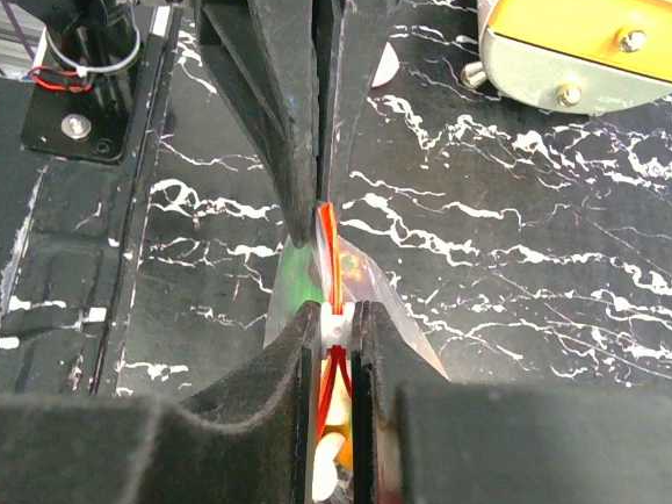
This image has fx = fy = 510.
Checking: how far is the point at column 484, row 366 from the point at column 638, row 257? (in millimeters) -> around 225 millimeters
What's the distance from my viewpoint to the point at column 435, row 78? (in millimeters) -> around 499 millimeters
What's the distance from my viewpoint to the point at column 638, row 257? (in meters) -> around 0.504 meters
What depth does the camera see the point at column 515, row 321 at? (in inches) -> around 17.5 inches
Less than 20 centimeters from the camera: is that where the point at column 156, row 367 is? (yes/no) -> no
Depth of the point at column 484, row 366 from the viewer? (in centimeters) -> around 42.4 centimeters
